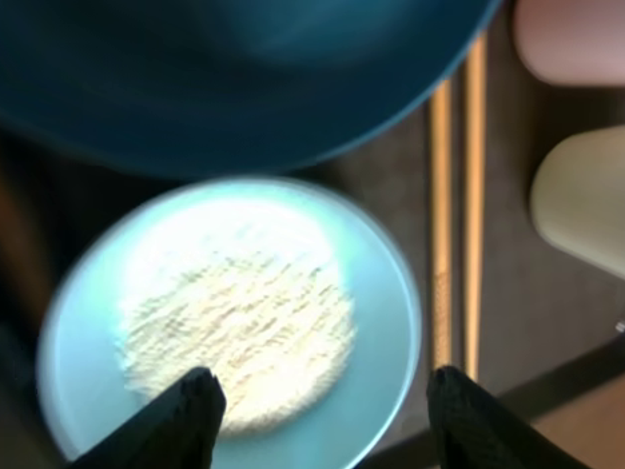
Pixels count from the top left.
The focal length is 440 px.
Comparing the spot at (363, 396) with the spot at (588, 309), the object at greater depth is the spot at (588, 309).
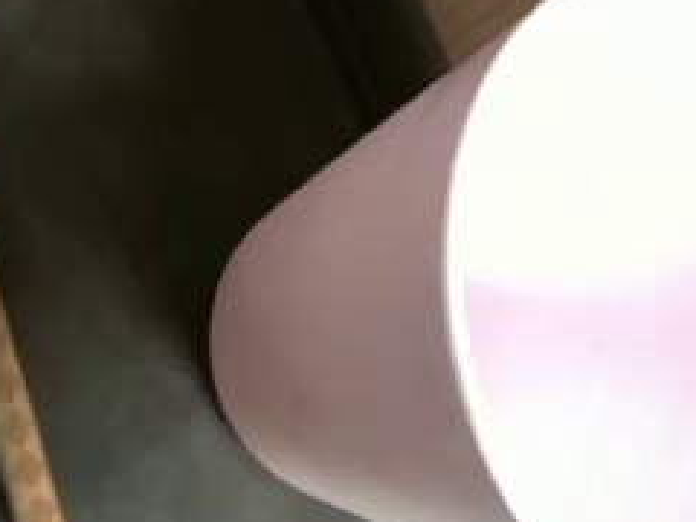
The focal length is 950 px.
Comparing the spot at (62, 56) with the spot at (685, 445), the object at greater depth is the spot at (62, 56).
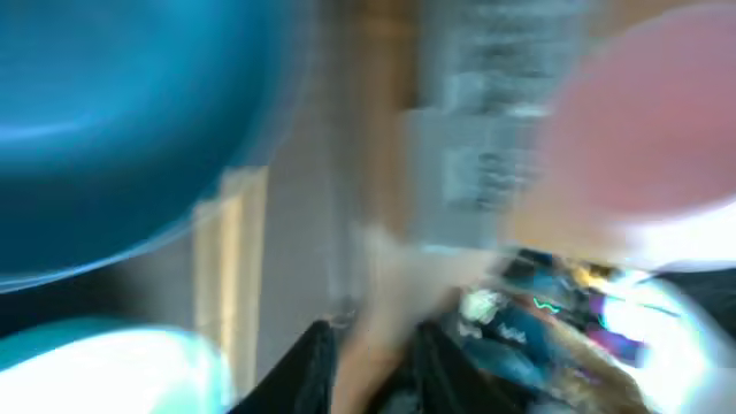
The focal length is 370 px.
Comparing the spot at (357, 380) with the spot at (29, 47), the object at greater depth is the spot at (357, 380).
